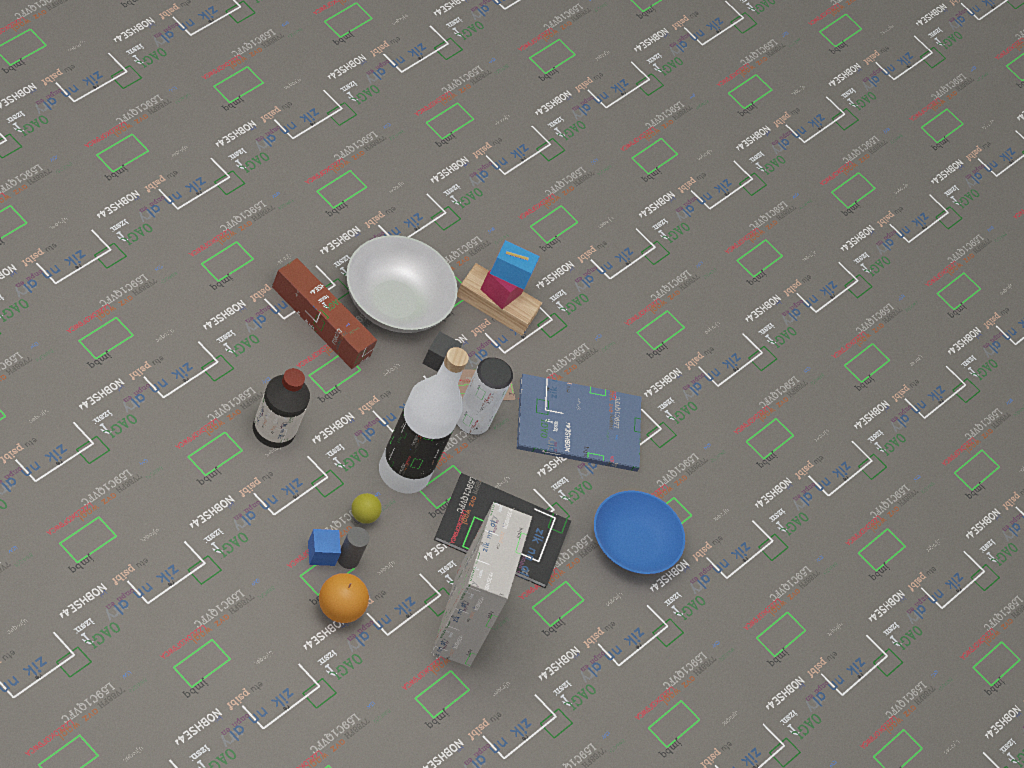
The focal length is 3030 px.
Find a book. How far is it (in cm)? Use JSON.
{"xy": [579, 422], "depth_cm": 444.6}
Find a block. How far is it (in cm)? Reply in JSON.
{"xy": [324, 547], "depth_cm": 418.3}
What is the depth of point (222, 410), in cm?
430.3
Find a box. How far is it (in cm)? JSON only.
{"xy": [324, 313], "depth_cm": 438.5}
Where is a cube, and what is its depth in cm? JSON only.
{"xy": [439, 350], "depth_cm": 441.4}
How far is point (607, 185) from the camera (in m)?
4.720
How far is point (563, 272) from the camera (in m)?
4.603
